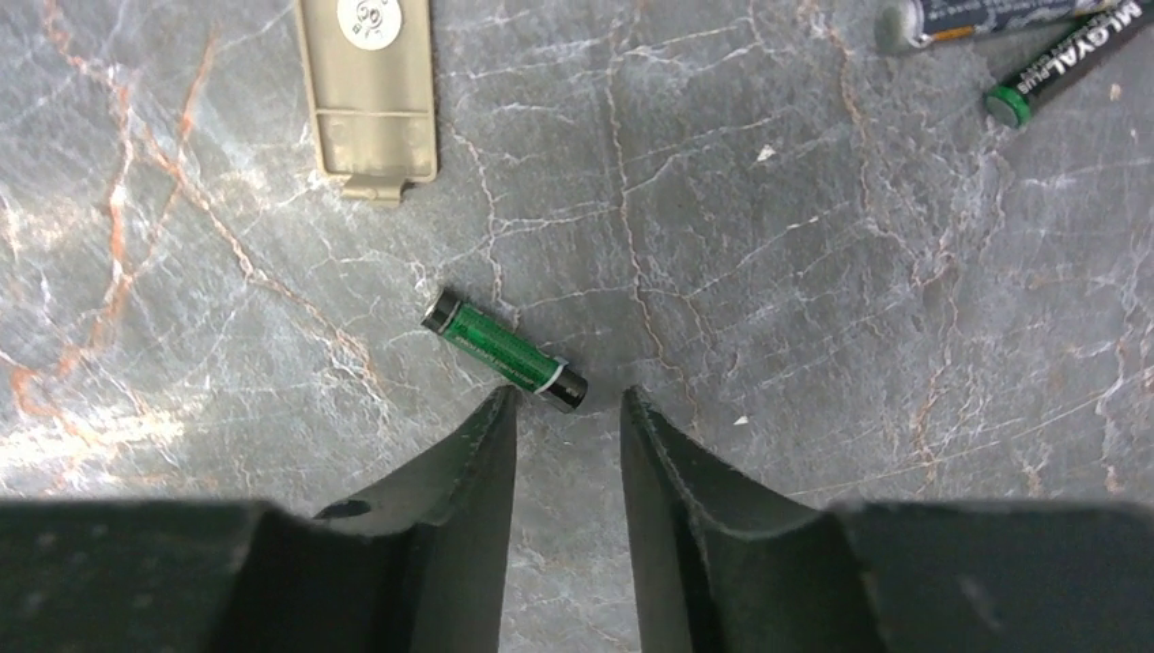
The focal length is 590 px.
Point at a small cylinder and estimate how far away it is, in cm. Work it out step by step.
Position in the image: (542, 374)
Opposite edges: (431, 306), (582, 399)
Size in the image = √((582 − 431)² + (399 − 306)²) = 177 px
True size ≈ 4.3 cm
Distance from the camera = focal length × true size ÷ size in the image = 590 × 4.3 ÷ 177 = 14.3 cm
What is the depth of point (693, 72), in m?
0.118
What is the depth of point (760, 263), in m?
0.139
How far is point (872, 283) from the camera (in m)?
0.144
